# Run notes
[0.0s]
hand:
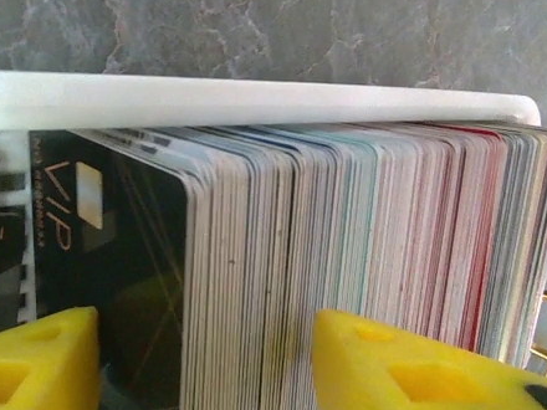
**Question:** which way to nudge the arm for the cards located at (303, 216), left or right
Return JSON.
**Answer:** {"value": "right"}

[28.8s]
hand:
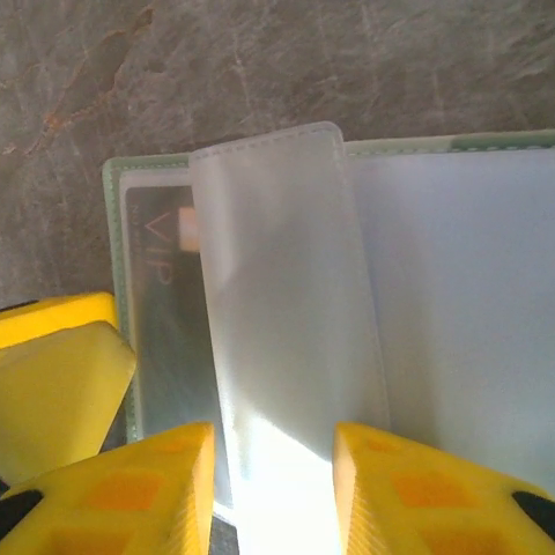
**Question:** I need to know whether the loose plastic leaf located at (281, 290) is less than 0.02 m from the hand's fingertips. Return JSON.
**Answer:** {"value": false}

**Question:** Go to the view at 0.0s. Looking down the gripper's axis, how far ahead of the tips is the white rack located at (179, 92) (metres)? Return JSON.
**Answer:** {"value_m": 0.011}

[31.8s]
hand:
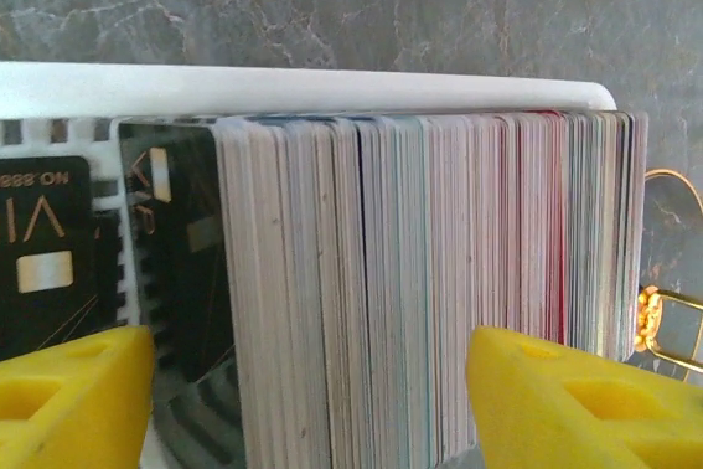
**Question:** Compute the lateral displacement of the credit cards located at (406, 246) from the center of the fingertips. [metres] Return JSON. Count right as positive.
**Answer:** {"right_m": 0.020}

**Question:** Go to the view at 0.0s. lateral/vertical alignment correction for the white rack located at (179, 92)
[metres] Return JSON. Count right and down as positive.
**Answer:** {"right_m": -0.005, "down_m": -0.045}

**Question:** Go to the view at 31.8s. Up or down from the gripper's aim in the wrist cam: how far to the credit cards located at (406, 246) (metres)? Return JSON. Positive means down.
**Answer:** {"down_m": -0.013}

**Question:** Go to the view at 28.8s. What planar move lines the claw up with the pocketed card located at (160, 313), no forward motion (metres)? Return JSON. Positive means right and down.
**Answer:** {"right_m": -0.033, "down_m": -0.005}

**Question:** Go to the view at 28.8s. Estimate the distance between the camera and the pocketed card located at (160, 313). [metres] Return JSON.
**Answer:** {"value_m": 0.130}

